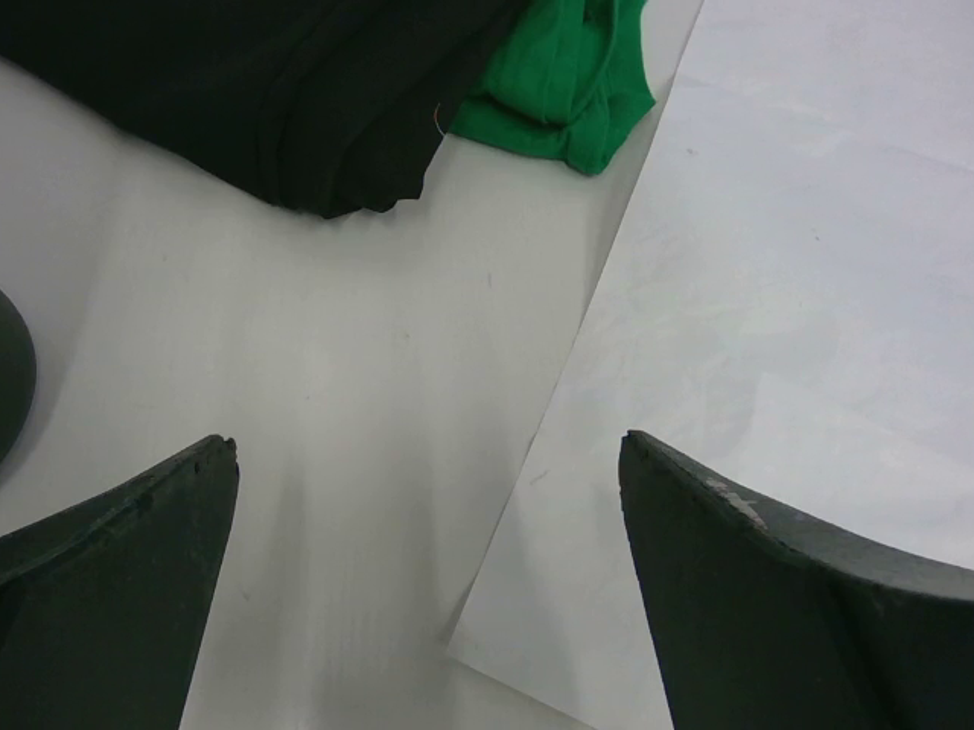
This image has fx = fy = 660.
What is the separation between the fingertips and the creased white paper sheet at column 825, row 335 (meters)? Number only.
0.159

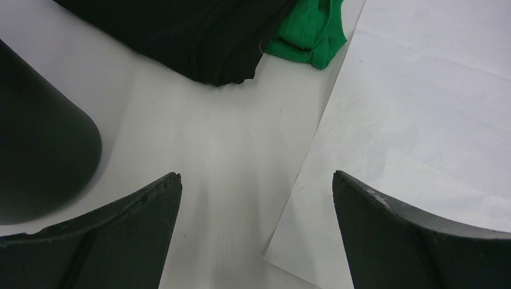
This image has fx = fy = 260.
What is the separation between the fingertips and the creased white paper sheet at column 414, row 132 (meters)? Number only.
0.161

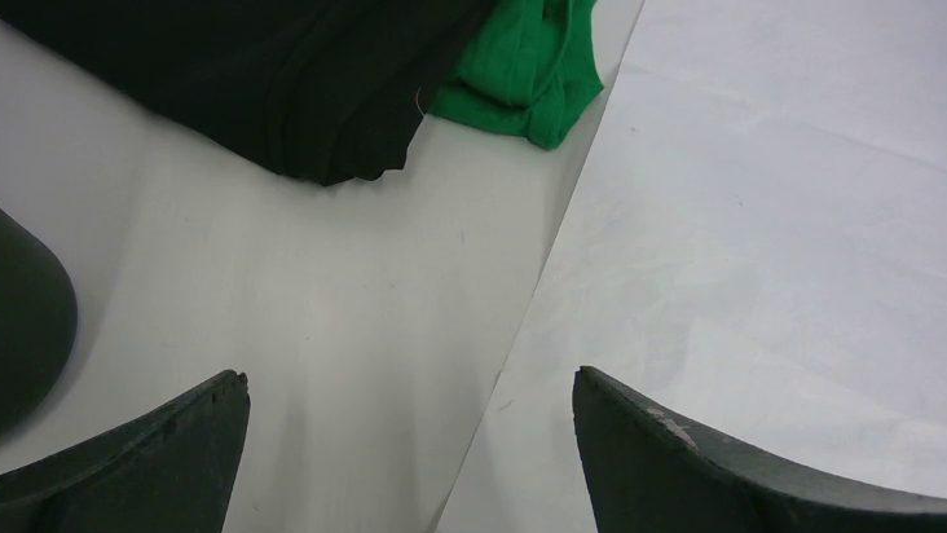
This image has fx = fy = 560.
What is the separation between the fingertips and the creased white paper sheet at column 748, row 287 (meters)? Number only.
0.159

